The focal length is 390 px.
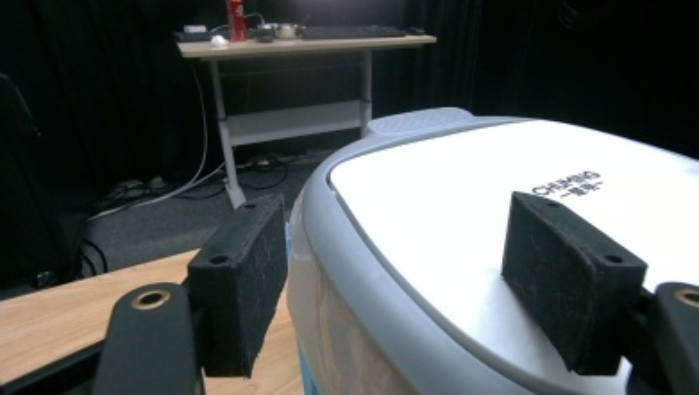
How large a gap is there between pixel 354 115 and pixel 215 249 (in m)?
2.06

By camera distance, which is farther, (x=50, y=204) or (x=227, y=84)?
(x=227, y=84)

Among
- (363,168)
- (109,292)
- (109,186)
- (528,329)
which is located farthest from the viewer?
(109,186)

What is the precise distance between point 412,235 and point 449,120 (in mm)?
121

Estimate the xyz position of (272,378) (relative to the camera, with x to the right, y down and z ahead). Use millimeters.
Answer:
(-71, 168, 360)

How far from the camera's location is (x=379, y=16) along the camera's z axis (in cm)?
205.5

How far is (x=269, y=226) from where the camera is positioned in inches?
3.52

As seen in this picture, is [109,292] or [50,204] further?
[50,204]

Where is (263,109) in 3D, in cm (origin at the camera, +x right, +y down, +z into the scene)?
(-42.2, -43.2, 193.1)

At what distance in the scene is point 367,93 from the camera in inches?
79.22

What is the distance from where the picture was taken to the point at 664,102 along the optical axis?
1077 millimetres

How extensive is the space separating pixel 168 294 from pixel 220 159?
2.06 meters

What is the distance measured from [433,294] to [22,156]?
1.48 meters

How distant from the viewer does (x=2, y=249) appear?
1259mm

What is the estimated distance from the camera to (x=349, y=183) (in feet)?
0.53

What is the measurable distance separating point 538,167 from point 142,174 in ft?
7.07

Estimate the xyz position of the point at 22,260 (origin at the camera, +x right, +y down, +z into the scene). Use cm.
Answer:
(-107.6, 20.7, 129.7)

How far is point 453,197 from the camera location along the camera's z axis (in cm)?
15.1

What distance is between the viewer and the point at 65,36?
5.337ft

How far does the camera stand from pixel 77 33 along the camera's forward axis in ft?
5.40

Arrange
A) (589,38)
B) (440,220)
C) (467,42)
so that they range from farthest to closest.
(467,42) → (589,38) → (440,220)

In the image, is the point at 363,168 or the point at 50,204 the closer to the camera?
the point at 363,168

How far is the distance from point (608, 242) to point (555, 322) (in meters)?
0.02
